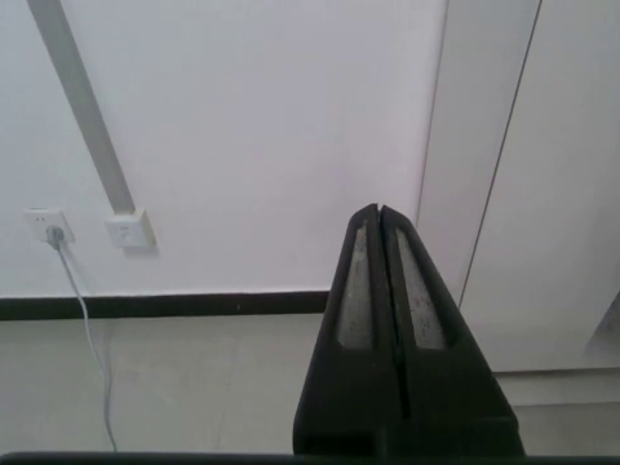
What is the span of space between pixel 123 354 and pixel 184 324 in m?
0.120

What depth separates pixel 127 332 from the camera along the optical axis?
0.860 metres

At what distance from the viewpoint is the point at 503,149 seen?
1.306 ft

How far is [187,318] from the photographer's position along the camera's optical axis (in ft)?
2.879

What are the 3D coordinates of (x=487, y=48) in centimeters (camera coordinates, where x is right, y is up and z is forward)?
(16.5, 17.1, 37.8)

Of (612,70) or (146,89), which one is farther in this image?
(146,89)

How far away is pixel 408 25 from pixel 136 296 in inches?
26.86

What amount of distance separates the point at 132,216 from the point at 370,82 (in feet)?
1.454

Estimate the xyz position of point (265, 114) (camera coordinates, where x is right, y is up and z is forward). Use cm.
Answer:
(-6.5, 17.6, 63.7)

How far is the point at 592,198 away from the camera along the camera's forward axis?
0.439 meters

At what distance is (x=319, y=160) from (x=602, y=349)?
1.929ft

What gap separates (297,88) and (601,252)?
0.462 metres

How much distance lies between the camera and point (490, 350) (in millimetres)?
618

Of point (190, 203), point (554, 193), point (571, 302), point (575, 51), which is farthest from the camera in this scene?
point (190, 203)

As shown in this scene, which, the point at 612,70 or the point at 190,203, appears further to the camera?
the point at 190,203

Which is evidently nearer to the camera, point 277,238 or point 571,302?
point 571,302

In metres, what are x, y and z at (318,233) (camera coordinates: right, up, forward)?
(0.016, -0.002, 0.764)

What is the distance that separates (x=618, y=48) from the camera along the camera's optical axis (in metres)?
0.343

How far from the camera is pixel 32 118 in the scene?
639mm

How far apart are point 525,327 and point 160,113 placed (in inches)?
24.31

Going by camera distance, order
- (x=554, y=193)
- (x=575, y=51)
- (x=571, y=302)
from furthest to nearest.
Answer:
(x=571, y=302) → (x=554, y=193) → (x=575, y=51)

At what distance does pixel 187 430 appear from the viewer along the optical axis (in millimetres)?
725

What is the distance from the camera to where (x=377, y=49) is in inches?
22.94
